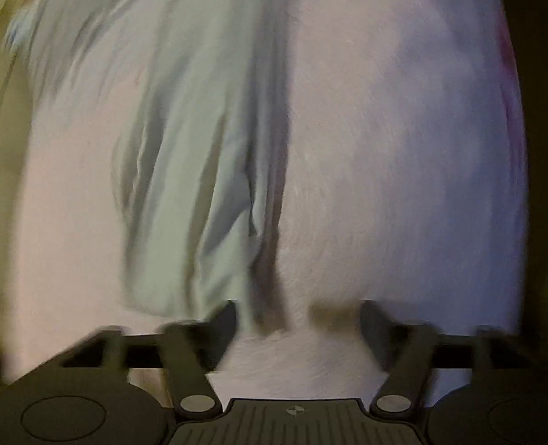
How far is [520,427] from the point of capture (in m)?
0.04

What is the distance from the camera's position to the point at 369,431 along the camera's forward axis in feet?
0.16

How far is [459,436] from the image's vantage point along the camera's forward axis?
41mm

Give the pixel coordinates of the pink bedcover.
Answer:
[394, 141]

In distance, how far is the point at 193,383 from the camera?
2.53 inches

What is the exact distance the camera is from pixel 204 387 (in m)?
0.06

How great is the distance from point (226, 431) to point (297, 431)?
0.041 feet

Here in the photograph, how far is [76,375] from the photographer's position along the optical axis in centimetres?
5.9

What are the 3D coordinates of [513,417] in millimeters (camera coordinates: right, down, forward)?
(44, 36, 42)

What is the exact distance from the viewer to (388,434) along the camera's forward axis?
4.7 cm

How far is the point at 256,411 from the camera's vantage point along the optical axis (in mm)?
56

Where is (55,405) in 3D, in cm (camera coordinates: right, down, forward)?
(-4.3, 3.6, 4.7)
